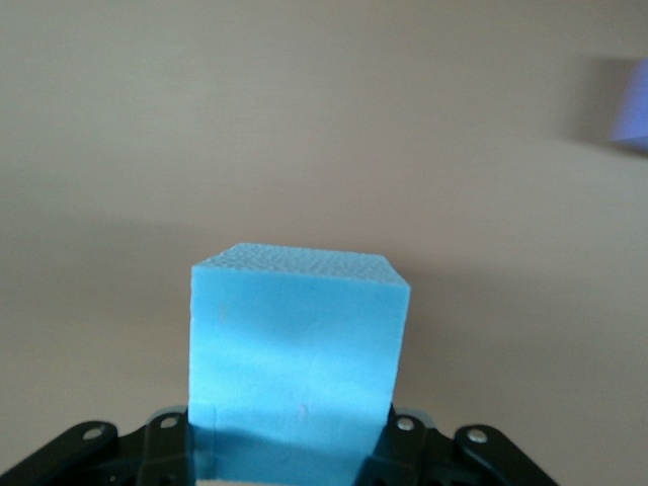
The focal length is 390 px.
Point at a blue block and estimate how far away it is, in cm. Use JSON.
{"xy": [296, 339], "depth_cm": 10.7}
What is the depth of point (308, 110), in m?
0.293
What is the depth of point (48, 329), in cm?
31.5
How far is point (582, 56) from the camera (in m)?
0.289
